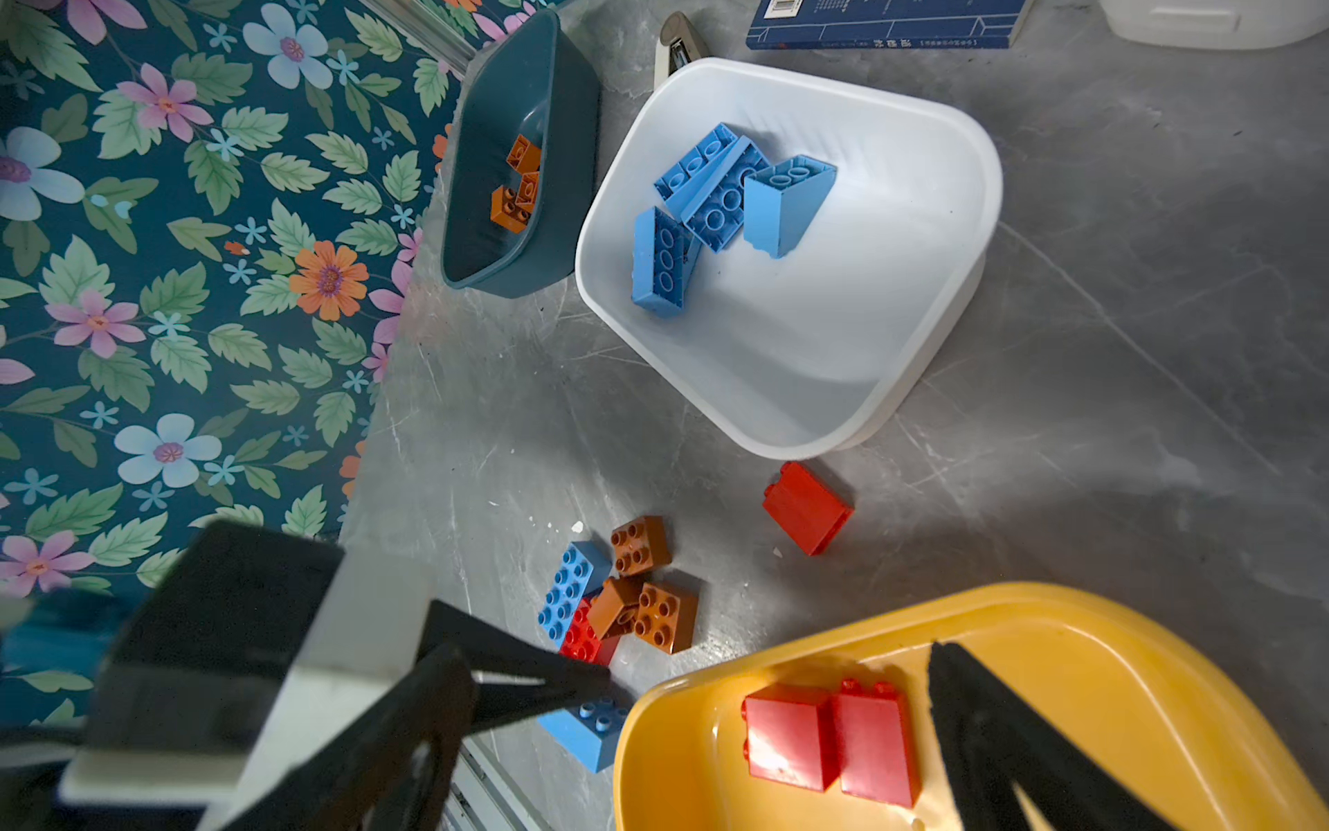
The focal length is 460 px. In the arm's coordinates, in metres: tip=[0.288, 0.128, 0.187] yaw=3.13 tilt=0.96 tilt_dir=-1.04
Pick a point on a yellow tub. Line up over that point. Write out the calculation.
Yellow tub: pixel (1109, 676)
Where the gripper would land: (862, 615)
Gap right in the image ≈ 0.073 m
Gap up in the image ≈ -0.022 m
Image right, in the arm's axes = (cos(yaw), sin(yaw)) = (cos(3.13), sin(3.13)) = (-1.000, 0.012)
Image up, in the arm's axes = (-sin(yaw), cos(yaw)) = (-0.012, -1.000)
Move = gap right × image right + gap up × image up = 0.073 × (-1.000, 0.012) + (-0.022) × (-0.012, -1.000) = (-0.073, 0.023) m
Target = tip + move = (0.288, 0.128) + (-0.073, 0.023) = (0.215, 0.151) m
Length of the move = √((-0.073)² + 0.023²) = 0.077 m
Lined up before the move (within 0.02 m)? 0.077 ≥ 0.02, so no
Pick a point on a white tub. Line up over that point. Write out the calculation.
White tub: pixel (800, 344)
Where the gripper would land: (862, 615)
Gap right in the image ≈ -0.039 m
Gap up in the image ≈ 0.138 m
Image right, in the arm's axes = (cos(yaw), sin(yaw)) = (cos(3.13), sin(3.13)) = (-1.000, 0.012)
Image up, in the arm's axes = (-sin(yaw), cos(yaw)) = (-0.012, -1.000)
Move = gap right × image right + gap up × image up = -0.039 × (-1.000, 0.012) + 0.138 × (-0.012, -1.000) = (0.037, -0.138) m
Target = tip + move = (0.288, 0.128) + (0.037, -0.138) = (0.325, -0.010) m
Length of the move = √(0.037² + (-0.138)²) = 0.143 m
Lined up before the move (within 0.02 m)? 0.143 ≥ 0.02, so no
